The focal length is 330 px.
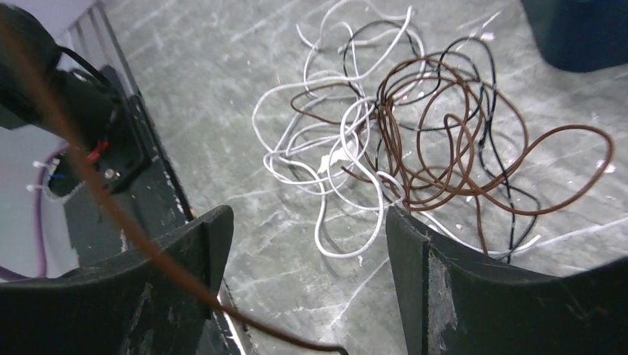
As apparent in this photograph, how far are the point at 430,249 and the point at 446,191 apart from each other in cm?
11.7

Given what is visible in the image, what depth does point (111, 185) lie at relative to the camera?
323mm

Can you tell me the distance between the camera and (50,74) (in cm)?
30.1

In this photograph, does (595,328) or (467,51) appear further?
(467,51)

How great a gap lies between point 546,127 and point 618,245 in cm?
7.0

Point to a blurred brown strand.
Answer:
[108,198]

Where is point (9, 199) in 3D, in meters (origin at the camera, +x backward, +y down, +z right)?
(-0.408, 0.027, -0.375)

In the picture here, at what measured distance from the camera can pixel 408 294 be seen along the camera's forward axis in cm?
10.9

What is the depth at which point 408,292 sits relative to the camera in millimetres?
110

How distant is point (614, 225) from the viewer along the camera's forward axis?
15.6cm

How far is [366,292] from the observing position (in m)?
0.195

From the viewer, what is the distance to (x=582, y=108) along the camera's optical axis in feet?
0.592

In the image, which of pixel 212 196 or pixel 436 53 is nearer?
pixel 436 53

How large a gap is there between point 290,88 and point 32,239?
0.324 m

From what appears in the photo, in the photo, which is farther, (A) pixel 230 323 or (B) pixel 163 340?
(A) pixel 230 323

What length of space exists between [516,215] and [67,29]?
2.244 ft

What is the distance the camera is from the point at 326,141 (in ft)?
0.809

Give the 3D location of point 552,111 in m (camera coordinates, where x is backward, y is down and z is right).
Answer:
(-0.187, -0.039, 0.140)
